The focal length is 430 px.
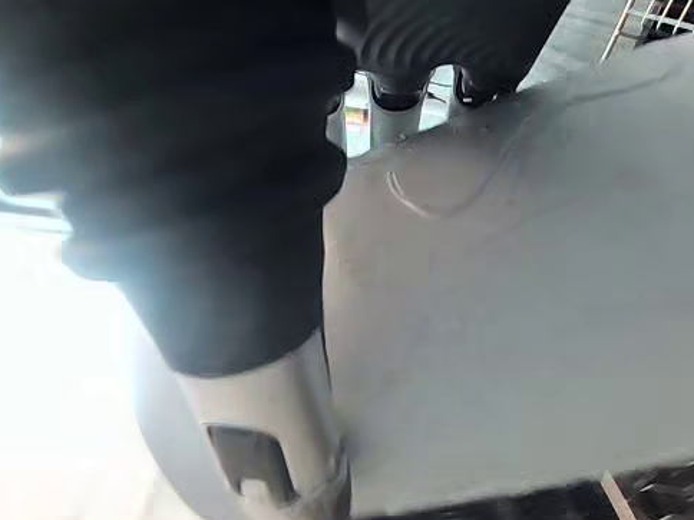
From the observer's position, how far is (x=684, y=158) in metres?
0.08

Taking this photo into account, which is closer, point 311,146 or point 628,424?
point 311,146

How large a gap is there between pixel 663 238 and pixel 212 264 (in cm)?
7.7

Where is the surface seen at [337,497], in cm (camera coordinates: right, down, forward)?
(-0.2, 4.3, 7.7)

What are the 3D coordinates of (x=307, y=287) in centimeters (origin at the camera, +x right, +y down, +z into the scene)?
(-0.6, 0.4, 6.1)

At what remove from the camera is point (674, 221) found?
79mm

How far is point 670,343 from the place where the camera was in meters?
0.08

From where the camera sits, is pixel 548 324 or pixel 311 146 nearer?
pixel 311 146

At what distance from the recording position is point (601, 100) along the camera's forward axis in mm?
87

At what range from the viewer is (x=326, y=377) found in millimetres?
71

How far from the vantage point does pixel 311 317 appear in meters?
0.06

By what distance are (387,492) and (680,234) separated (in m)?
0.07

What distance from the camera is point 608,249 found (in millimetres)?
80

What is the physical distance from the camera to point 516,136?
0.09 metres

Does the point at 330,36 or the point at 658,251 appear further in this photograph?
the point at 658,251

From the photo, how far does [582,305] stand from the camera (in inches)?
3.16

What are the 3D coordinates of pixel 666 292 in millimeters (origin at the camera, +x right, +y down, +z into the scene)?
(56, 6, 78)

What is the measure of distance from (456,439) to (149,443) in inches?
2.58

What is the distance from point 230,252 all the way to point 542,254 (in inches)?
2.32
